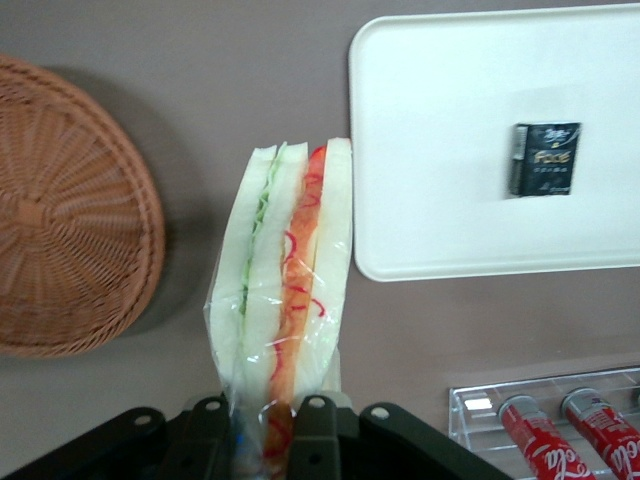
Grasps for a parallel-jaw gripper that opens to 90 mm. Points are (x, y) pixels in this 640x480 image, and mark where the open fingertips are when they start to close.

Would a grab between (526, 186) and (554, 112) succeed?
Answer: No

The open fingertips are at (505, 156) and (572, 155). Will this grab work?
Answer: Yes

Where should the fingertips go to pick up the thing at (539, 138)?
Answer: [[499, 152], [576, 165]]

